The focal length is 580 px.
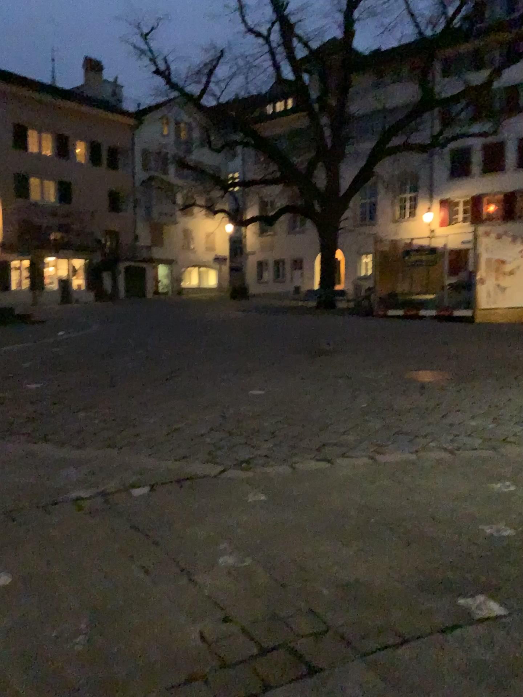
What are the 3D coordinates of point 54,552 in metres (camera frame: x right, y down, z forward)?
(-0.65, 0.66, 1.81)

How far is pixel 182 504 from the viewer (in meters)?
2.25

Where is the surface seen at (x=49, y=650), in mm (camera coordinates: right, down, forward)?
(-471, 690, 1288)

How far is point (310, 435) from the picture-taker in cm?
337

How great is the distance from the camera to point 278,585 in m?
1.57

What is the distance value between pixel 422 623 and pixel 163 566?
0.74 m

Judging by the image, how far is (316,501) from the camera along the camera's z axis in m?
2.25

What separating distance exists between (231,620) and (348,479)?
1.22m

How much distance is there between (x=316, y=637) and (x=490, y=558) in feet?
2.27

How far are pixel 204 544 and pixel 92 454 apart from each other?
4.40ft

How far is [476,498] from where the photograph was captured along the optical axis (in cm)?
222

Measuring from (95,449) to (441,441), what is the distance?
1.87 metres

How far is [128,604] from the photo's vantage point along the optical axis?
1.48m

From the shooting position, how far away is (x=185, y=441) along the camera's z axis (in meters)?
3.29

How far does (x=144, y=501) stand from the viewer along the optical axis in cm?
229

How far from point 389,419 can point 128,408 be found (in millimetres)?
1819

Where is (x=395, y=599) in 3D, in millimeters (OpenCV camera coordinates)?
(350, 671, 1503)

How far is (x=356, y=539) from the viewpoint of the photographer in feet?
6.14
